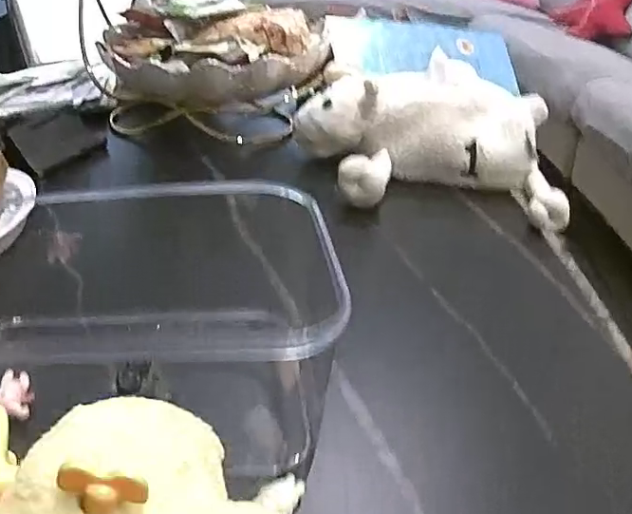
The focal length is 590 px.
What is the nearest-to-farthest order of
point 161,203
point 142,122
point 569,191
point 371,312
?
point 161,203, point 371,312, point 142,122, point 569,191

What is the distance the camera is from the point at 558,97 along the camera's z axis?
135.5 centimetres

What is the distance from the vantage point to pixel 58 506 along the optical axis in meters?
0.084

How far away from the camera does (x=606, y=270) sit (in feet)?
4.274

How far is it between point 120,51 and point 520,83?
1.231 metres

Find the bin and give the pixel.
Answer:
[95, 334]

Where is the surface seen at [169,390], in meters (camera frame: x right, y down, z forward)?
(-0.063, 0.058, 0.242)

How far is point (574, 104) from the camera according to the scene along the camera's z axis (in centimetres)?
127.5

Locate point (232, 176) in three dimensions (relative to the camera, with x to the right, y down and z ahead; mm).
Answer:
(-83, -83, 595)

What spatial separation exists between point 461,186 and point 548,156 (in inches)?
39.46

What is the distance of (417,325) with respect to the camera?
0.413 metres

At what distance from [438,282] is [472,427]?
0.490 ft

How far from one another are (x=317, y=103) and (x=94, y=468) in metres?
0.555

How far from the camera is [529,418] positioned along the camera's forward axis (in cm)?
34.8

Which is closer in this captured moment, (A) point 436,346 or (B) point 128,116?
(A) point 436,346

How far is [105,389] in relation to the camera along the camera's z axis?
0.237 m

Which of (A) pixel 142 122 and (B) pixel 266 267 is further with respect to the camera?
(A) pixel 142 122

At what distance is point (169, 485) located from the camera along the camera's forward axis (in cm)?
9.2
